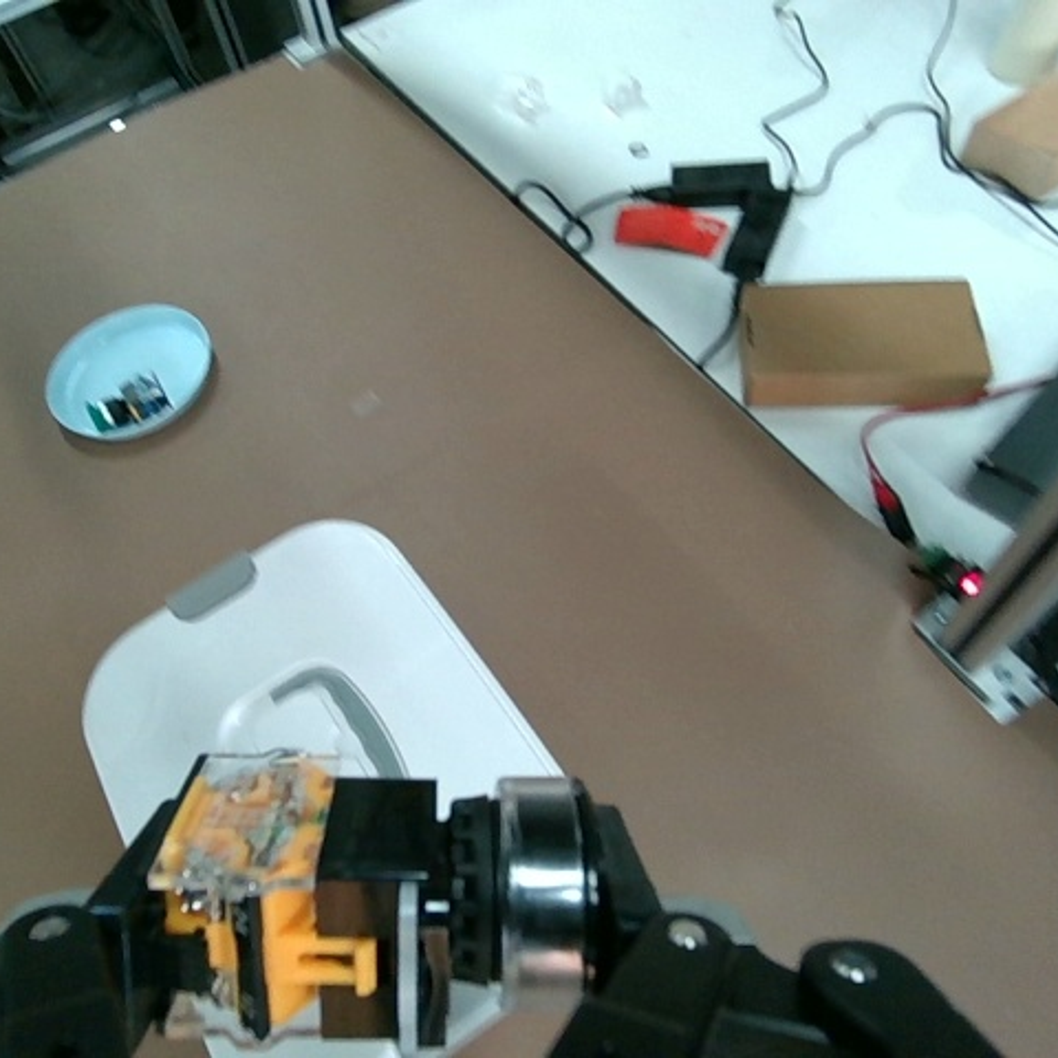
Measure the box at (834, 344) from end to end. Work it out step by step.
Real size ~ 21.2 cm
Endpoints: (741, 347), (983, 341)
Size in the image = sqrt((983 - 741)**2 + (347 - 341)**2) = 242 px
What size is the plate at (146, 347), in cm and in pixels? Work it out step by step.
Real size ~ 18.5 cm
Endpoints: (47, 404), (210, 343)
Size in the image = sqrt((210 - 47)**2 + (404 - 343)**2) = 174 px
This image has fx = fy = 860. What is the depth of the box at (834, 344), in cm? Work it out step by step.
Distance from the camera = focal length * real size / size in the image = 860 * 21.2 / 242 = 75.3 cm
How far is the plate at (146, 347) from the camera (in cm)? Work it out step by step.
Distance from the camera = focal length * real size / size in the image = 860 * 18.5 / 174 = 91.4 cm
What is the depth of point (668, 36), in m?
1.141
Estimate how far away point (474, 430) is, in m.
0.830
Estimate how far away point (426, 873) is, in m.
0.119
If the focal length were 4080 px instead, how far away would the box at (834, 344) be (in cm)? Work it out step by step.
Distance from the camera = focal length * real size / size in the image = 4080 * 21.2 / 242 = 357.4 cm
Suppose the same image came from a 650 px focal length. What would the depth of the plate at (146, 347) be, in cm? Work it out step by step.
Distance from the camera = focal length * real size / size in the image = 650 * 18.5 / 174 = 69.1 cm
